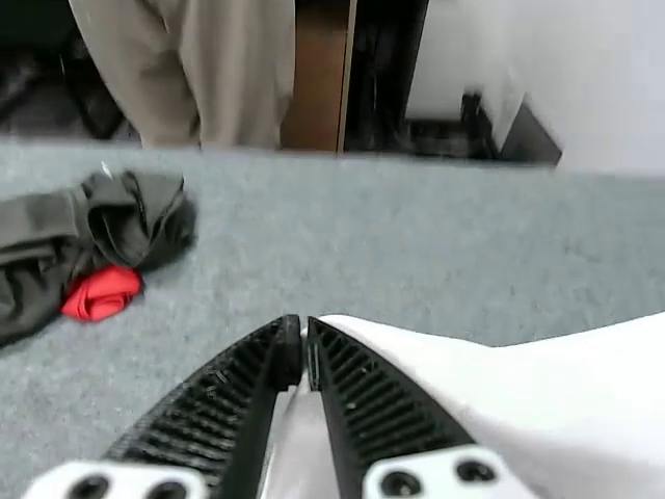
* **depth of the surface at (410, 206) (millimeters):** 555
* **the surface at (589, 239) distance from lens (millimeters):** 509
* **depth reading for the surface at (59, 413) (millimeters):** 399
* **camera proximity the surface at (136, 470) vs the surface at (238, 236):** surface at (136, 470)
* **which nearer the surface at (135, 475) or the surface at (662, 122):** surface at (135, 475)
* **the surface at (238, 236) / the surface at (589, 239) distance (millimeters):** 380
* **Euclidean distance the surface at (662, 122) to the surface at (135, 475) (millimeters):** 913
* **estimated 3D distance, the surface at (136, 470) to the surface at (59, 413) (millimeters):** 393
